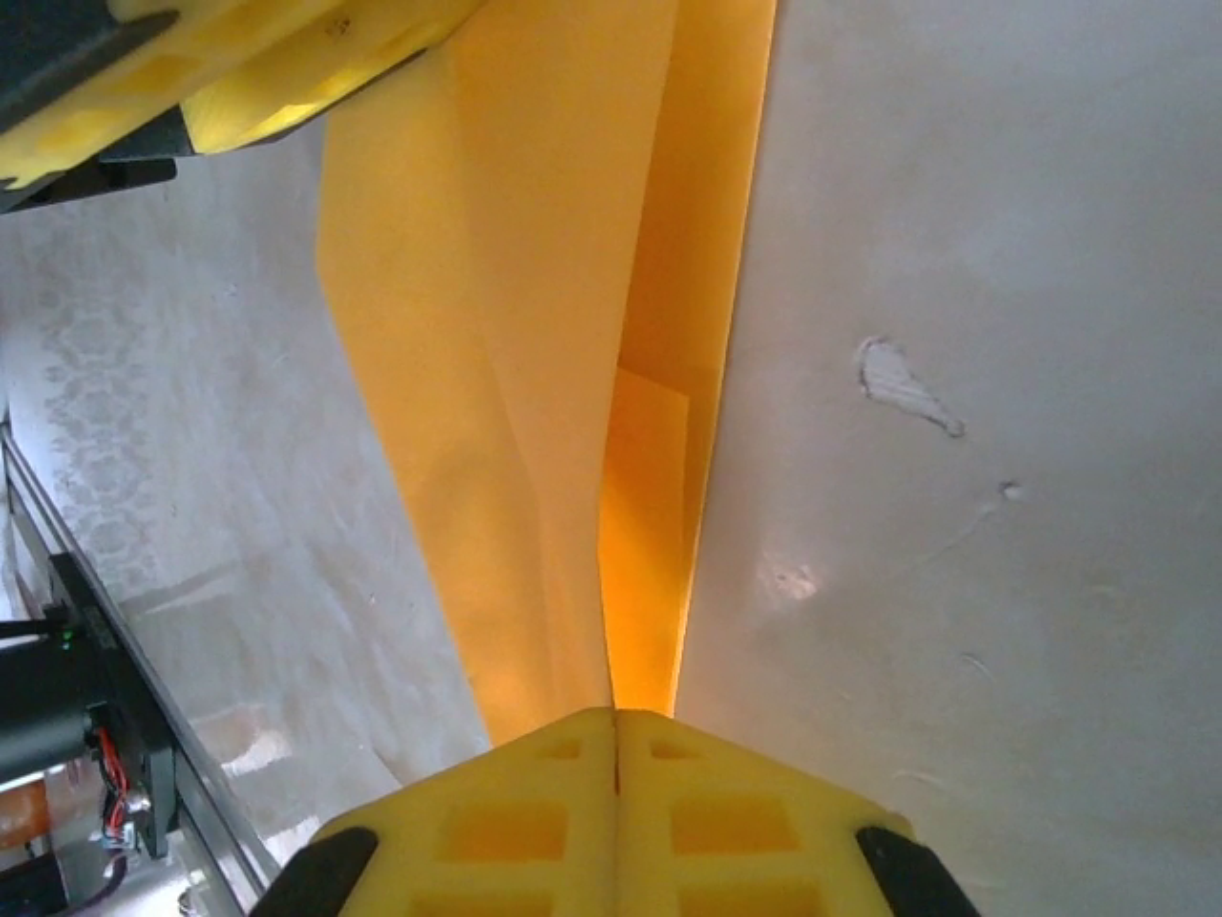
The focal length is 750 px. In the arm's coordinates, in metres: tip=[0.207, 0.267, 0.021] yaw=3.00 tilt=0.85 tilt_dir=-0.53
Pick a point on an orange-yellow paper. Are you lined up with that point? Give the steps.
Orange-yellow paper: pixel (537, 190)
Where the gripper would land if lowered vertically: (679, 717)
Offset right in the image ~ -0.024 m
Offset up in the image ~ 0.072 m
Image right, in the arm's axes = (cos(yaw), sin(yaw)) = (cos(3.00), sin(3.00)) = (-0.990, 0.141)
Image up, in the arm's axes = (-sin(yaw), cos(yaw)) = (-0.141, -0.990)
Move = offset right * image right + offset up * image up = -0.024 * (-0.990, 0.141) + 0.072 * (-0.141, -0.990) = (0.014, -0.075) m
Goal = tip + move = (0.207, 0.267) + (0.014, -0.075) = (0.221, 0.192) m
Length of the move = sqrt(0.014**2 + (-0.075)**2) = 0.076 m
Lined up (within 0.02 m)? 0.076 >= 0.02, so no
